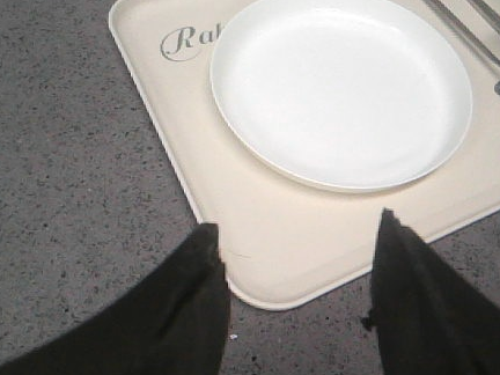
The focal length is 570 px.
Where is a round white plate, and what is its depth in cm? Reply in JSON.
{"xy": [344, 90], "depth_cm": 40.4}
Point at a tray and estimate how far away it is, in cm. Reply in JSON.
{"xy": [295, 240], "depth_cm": 33.5}
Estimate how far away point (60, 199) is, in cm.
33.2
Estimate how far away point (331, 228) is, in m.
0.342
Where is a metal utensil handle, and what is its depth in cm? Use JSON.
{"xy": [431, 0], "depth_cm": 47.8}
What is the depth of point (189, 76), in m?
0.397
